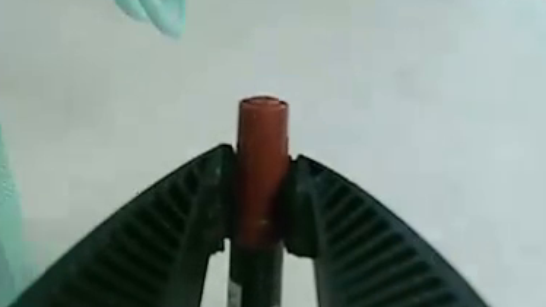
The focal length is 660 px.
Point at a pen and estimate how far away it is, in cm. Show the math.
Position in the image: (260, 151)
Endpoints: (231, 261), (280, 264)
Apparent size = sqrt((280 - 231)^2 + (264 - 261)^2) = 49 px
Real size ≈ 1.0 cm
Distance = focal length * real size / apparent size = 660 * 1.0 / 49 = 13.5 cm
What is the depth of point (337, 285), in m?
0.096
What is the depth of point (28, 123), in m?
0.298
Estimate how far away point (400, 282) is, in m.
0.094
